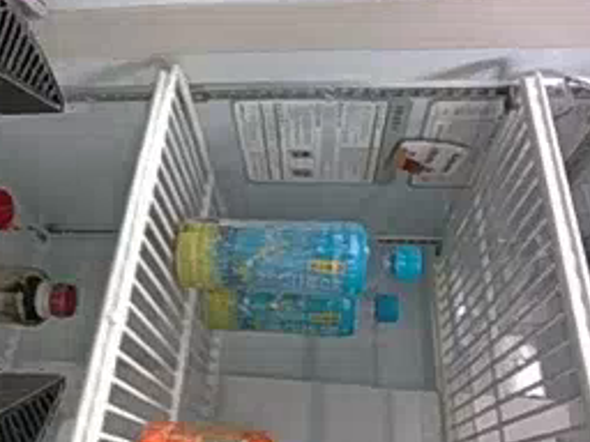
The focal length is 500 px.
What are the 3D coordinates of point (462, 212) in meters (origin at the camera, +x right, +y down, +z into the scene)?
(0.184, -0.008, 0.584)

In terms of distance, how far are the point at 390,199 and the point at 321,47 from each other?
23.8 centimetres

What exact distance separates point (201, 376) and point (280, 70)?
34.7 cm

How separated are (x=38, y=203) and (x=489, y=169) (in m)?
0.56

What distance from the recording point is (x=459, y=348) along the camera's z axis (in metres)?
0.57

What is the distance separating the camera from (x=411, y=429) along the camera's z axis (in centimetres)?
58.9

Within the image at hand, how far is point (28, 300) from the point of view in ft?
1.67

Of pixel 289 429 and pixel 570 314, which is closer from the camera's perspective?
pixel 570 314

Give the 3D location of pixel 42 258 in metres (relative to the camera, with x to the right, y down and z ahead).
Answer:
(-0.377, 0.057, 0.709)

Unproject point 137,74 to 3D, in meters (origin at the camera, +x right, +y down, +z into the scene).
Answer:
(-0.142, -0.131, 0.440)

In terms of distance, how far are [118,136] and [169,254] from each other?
0.17 meters

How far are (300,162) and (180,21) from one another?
0.20 m

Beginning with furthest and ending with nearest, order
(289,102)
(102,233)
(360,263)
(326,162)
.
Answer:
(102,233), (326,162), (289,102), (360,263)

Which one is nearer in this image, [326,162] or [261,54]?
[261,54]

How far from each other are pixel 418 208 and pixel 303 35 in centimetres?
28.5

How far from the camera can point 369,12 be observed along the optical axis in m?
0.38

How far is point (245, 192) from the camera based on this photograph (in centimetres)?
60.2

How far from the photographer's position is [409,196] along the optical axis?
59.1cm

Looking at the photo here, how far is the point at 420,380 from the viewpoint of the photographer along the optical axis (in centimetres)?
63.8

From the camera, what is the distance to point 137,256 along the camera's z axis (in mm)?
325

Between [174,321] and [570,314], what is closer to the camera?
[570,314]

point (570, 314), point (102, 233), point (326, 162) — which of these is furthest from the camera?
point (102, 233)

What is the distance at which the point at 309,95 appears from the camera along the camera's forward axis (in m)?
0.46
